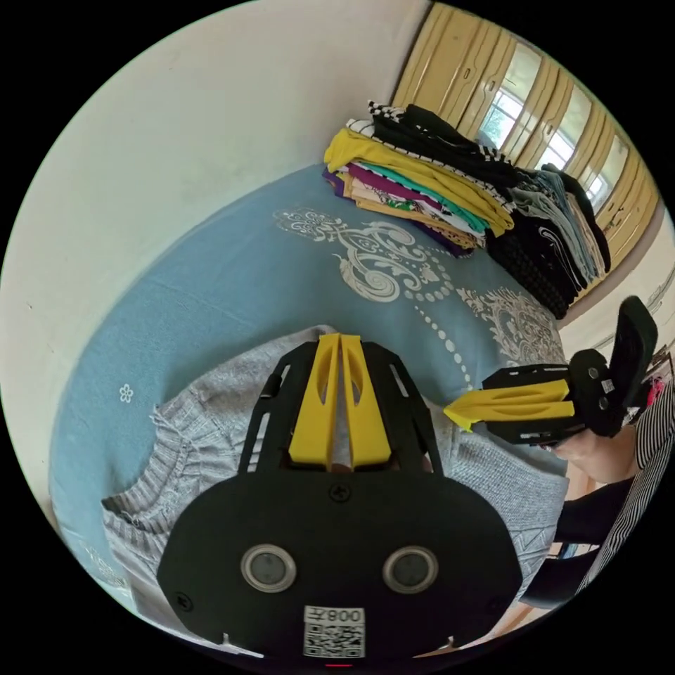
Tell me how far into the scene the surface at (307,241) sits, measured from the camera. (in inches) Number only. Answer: 10.0
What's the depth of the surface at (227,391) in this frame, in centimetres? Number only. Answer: 14.0
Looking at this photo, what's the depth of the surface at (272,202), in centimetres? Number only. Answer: 28.6
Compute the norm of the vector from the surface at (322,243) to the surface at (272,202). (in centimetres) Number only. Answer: 14.7
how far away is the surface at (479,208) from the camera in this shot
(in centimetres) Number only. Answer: 22.6
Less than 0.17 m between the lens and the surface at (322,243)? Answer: no
